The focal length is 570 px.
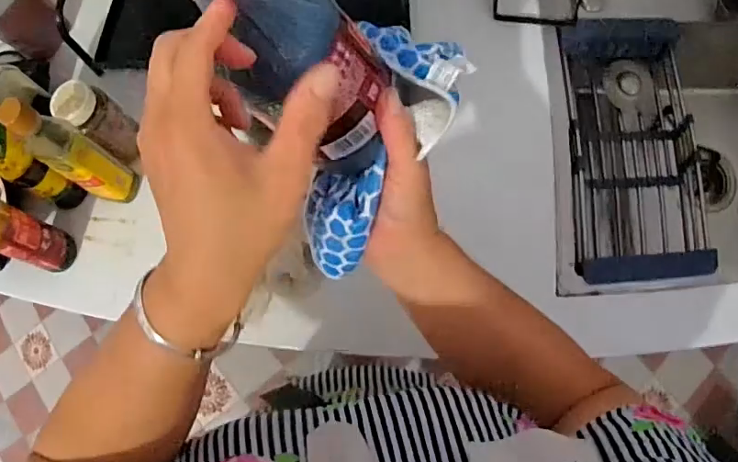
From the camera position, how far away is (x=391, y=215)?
15.17 inches

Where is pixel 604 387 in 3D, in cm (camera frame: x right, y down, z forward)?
(19.0, 13.3, 41.7)

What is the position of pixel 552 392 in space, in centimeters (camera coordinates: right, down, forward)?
(14.4, 13.0, 41.2)

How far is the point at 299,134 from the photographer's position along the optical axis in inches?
9.77

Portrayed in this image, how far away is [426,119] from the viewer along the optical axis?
36.5 centimetres

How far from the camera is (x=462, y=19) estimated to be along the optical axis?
771 millimetres

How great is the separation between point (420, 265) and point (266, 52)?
0.187 m

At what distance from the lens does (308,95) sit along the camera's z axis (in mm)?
246

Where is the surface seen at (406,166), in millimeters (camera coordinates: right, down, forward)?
(25, -41, 368)

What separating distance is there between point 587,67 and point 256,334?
592 mm

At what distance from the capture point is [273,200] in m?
0.254

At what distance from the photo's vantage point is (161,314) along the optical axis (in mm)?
279

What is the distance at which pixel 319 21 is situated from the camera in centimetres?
30.0

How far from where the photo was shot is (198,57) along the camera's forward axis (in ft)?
0.801
